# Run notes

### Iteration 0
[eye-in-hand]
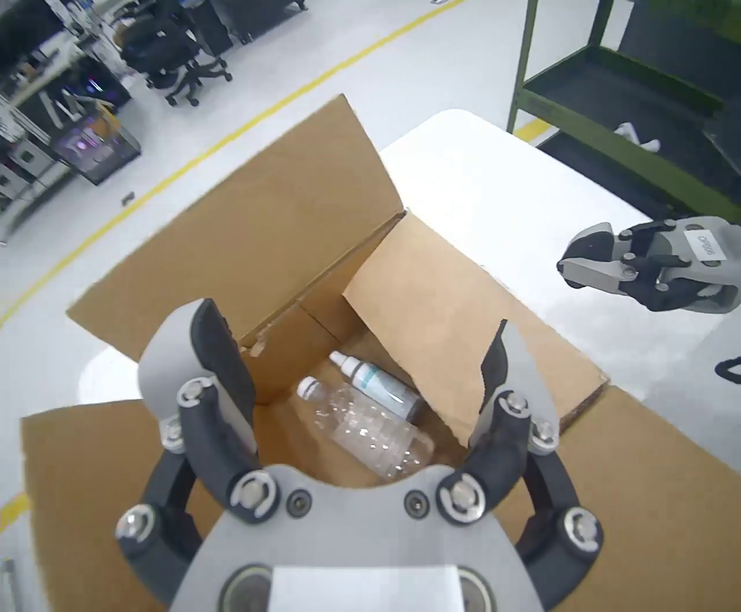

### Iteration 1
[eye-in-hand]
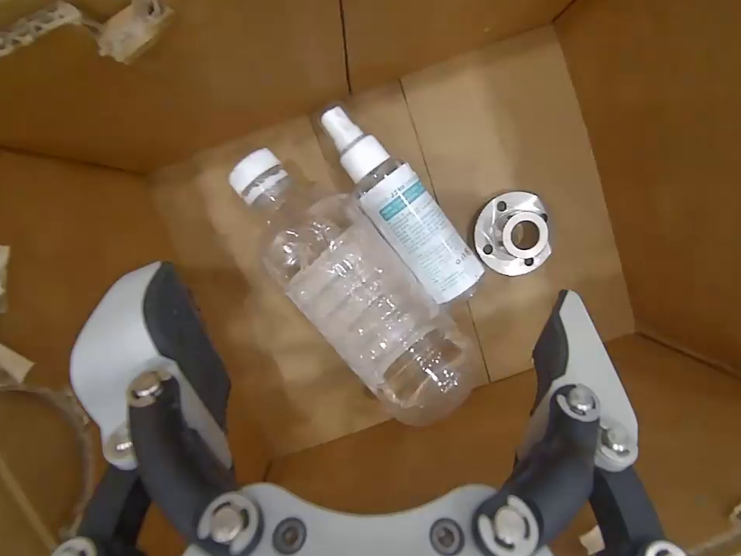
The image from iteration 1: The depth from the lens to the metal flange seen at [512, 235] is 0.25 m.
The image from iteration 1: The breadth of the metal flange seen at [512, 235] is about 0.05 m.
